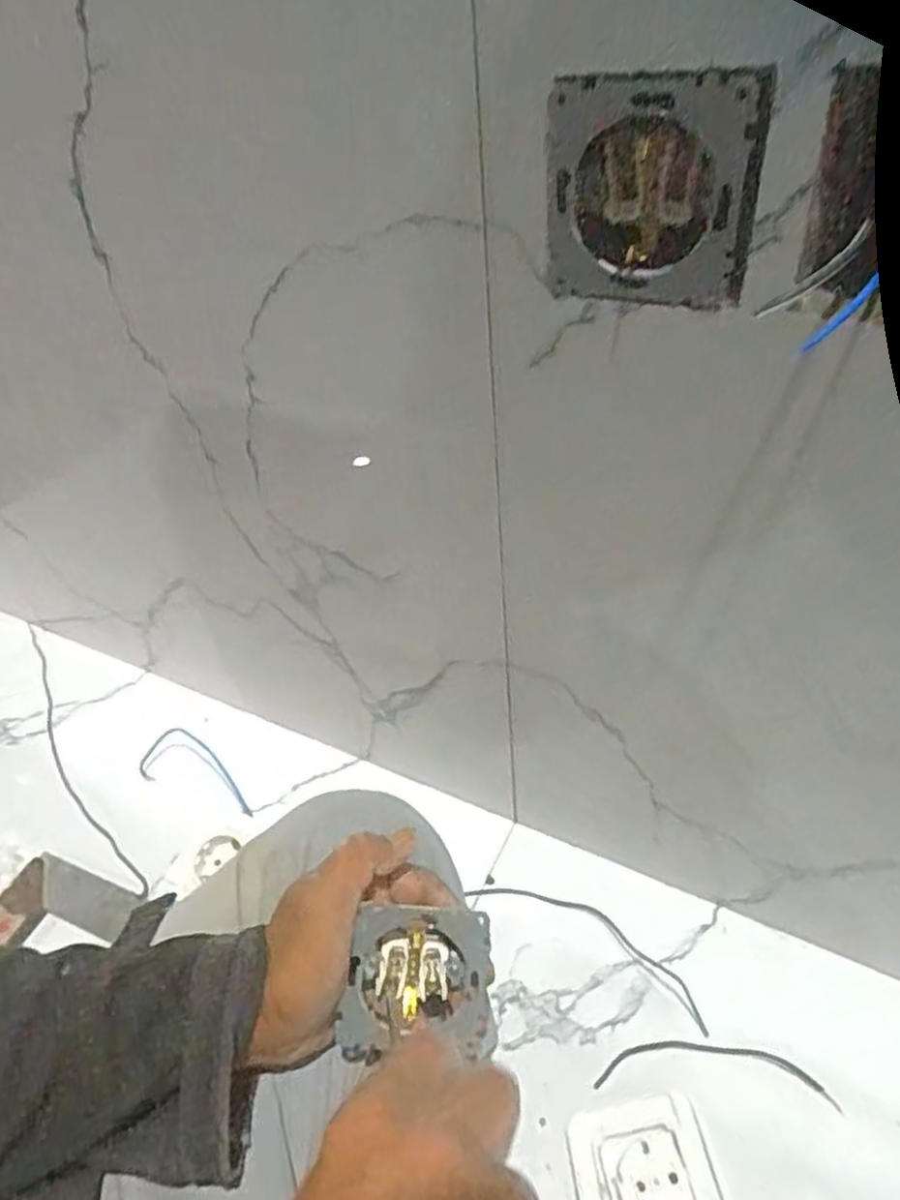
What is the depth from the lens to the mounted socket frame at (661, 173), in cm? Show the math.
Edge pixels: (663, 72), (664, 307)
Physical size across the view ≈ 8.4 cm
Size in the image = sqrt((664 - 663)^2 + (307 - 72)^2) = 235 px
Focal length ≈ 720 px
Distance from the camera = focal length * physical size / size in the image = 720 * 8.4 / 235 = 25.7 cm
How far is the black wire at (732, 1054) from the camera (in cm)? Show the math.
Edge pixels: (594, 1082), (839, 1104)
Physical size across the view ≈ 15.6 cm
Size in the image = sqrt((839 - 594)^2 + (1104 - 1082)^2) = 246 px
Distance from the camera = focal length * physical size / size in the image = 720 * 15.6 / 246 = 45.7 cm
